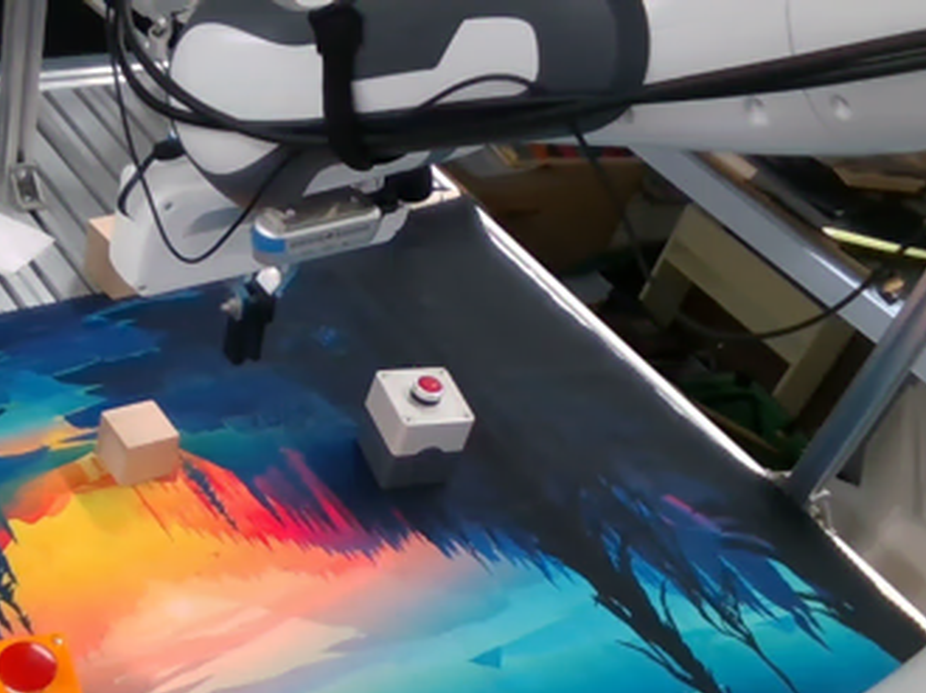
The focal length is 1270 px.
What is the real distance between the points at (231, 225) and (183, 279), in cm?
4.3
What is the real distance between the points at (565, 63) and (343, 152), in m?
0.117
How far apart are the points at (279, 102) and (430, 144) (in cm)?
8.1
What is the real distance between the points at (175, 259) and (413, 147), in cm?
27.5
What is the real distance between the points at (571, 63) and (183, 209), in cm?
32.8
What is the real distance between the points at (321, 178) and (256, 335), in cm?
27.1
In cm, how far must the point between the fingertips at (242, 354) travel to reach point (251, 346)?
1.8
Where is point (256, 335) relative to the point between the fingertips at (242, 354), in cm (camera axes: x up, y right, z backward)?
1.1, 1.1, 2.1
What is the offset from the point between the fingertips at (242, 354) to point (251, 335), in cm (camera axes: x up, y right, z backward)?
1.0, 0.7, 2.4
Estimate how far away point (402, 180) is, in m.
0.804
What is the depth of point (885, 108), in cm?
40.7
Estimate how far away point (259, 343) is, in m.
0.864
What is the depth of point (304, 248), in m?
0.806
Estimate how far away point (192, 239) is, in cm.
74.8
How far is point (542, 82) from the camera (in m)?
0.453
